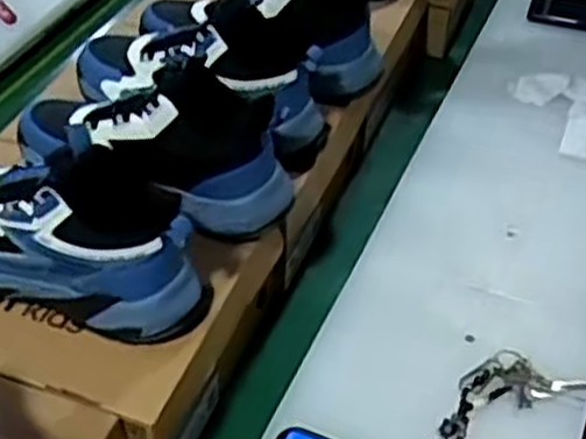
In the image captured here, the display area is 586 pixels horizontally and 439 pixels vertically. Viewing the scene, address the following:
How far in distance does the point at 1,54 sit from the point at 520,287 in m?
0.753

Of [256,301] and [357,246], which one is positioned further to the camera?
[357,246]

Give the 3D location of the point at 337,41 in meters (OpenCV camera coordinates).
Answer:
(0.043, -0.174, 0.893)

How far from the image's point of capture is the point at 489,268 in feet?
2.980

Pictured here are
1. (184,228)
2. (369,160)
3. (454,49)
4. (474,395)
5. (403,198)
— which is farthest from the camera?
(454,49)

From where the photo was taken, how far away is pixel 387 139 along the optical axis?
1.152m

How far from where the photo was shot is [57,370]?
0.708 metres

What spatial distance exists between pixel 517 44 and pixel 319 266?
47.3cm

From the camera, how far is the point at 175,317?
2.305 feet

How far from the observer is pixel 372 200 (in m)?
1.090

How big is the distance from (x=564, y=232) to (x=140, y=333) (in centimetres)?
48.5

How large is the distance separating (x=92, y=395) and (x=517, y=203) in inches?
20.23

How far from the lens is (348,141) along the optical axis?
39.27 inches

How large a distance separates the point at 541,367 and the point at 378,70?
14.52 inches

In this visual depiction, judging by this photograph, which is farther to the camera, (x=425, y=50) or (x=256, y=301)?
(x=425, y=50)

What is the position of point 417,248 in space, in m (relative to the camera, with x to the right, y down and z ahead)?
(0.123, 0.029, 0.899)

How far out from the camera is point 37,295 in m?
0.723

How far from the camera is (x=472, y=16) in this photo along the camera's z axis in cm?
135.6

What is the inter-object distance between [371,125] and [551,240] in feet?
0.932

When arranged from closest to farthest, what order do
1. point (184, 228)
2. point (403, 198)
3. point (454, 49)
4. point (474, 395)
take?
point (184, 228), point (474, 395), point (403, 198), point (454, 49)

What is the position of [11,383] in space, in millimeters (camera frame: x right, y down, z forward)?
(-214, 125, 679)

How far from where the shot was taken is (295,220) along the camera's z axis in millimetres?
893

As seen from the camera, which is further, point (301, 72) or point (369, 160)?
point (369, 160)
